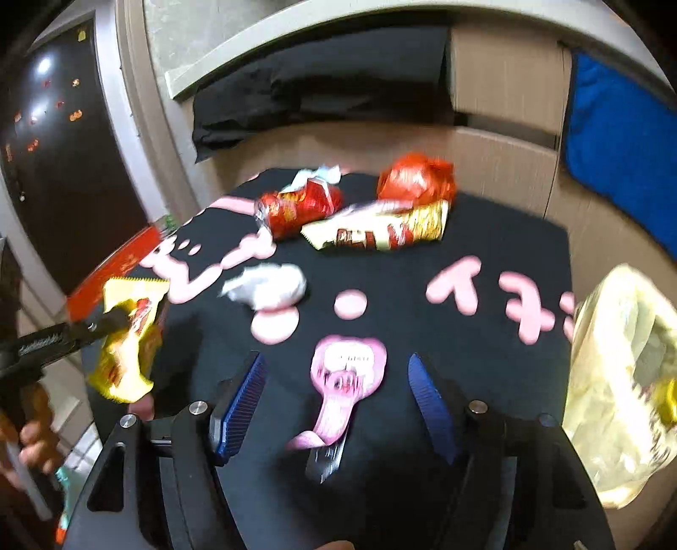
Seen from the camera, point <322, 270> lies at a depth of 26.3 centimetres.
Measured in 3D, the distance from point <322, 270> to point <548, 211> is 32.8 centimetres.
Point <548, 211> is at a depth of 26.7 centimetres.
The camera depth at point <374, 376> is 16.9 centimetres.
From the viewpoint of this photo, point <310, 259> is 27.9 centimetres away.
Point <246, 380> appears at a camera distance of 8.7 centimetres.
